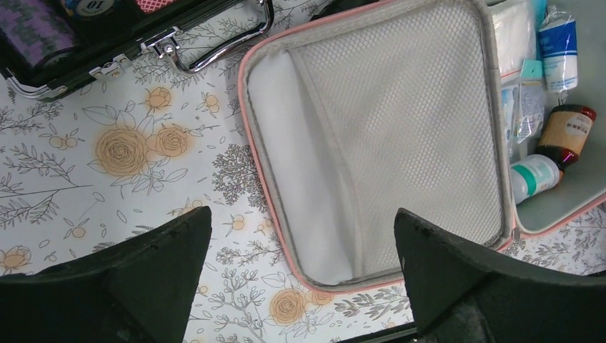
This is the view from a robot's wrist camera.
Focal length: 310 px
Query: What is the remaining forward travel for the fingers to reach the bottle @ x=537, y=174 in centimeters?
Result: About 15.4 centimetres.
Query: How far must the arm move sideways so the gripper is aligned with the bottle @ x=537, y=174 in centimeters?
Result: Maybe 28.2 centimetres to the right.
